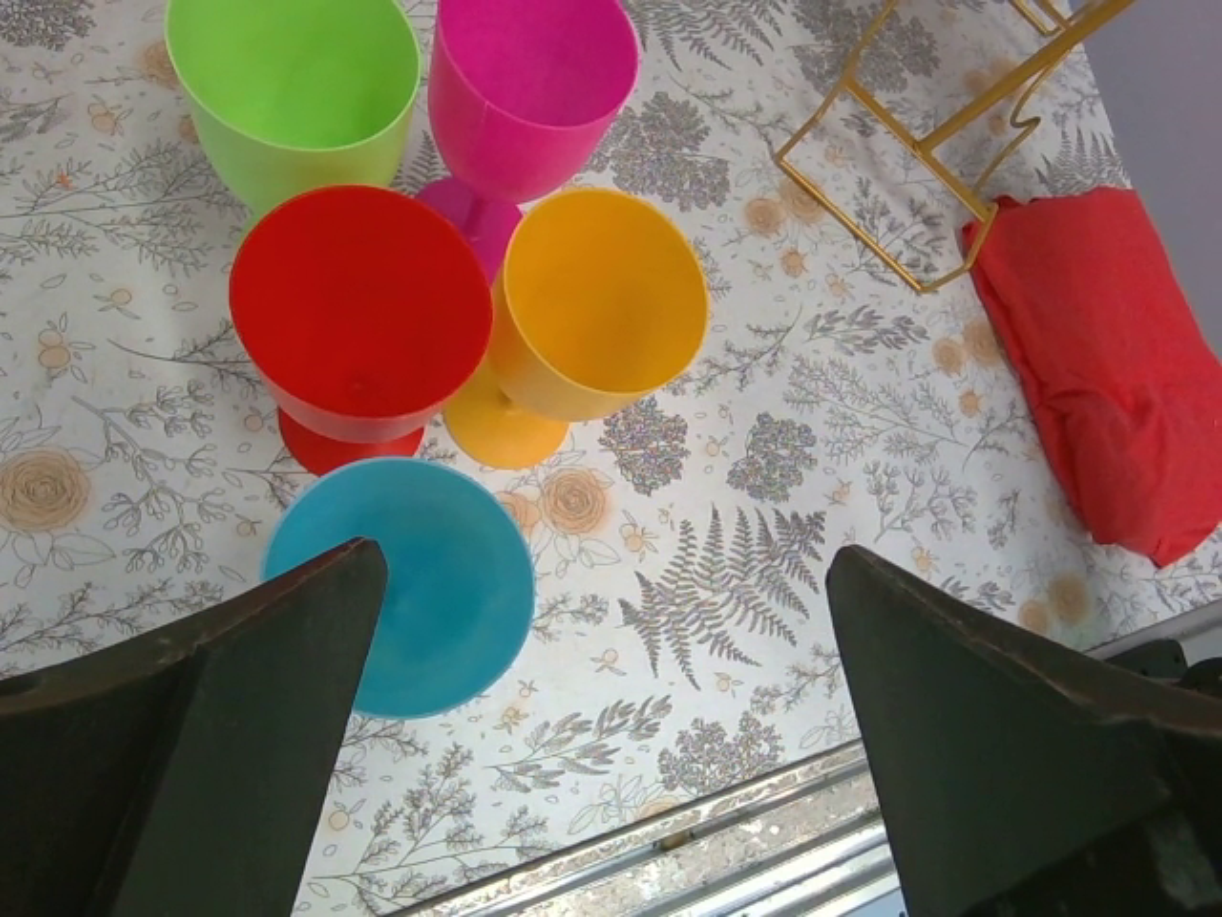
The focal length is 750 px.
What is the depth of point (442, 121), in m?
0.310
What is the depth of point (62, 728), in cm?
6.5
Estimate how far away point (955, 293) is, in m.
0.575
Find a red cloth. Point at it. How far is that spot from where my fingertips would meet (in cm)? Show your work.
Where the fingertips would meet: pixel (596, 561), depth ≈ 14.9 cm
Red cloth: pixel (1089, 310), depth ≈ 58.1 cm
Ahead = object depth - fingertip depth = 58.1 - 14.9 = 43.2 cm
Right of the fingertips ≈ 37.9 cm
Down from the fingertips ≈ -14.4 cm
Total distance = sqrt(ahead^2 + right^2 + down^2) = sqrt(43.2^2 + 37.9^2 + (-14.4)^2) = 59.2 cm
